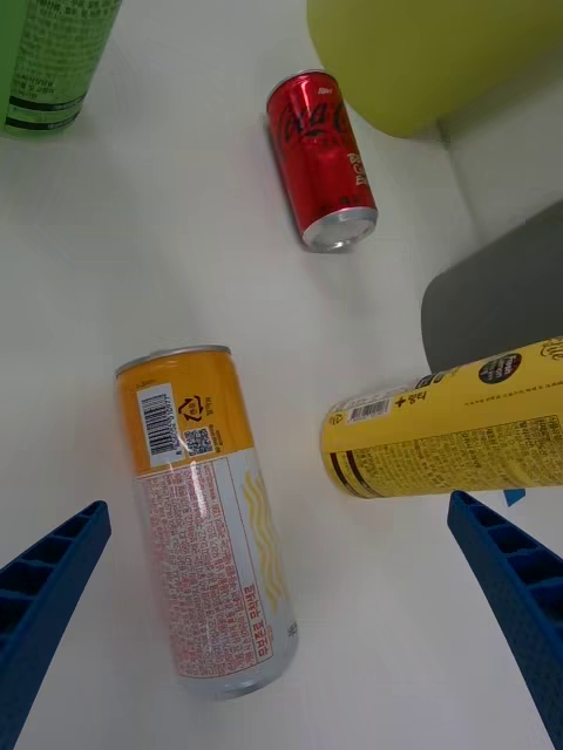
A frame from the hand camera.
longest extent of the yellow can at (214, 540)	13.0 cm
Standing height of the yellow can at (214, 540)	5.3 cm
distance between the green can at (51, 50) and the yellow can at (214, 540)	19.9 cm
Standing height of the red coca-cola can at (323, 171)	5.2 cm
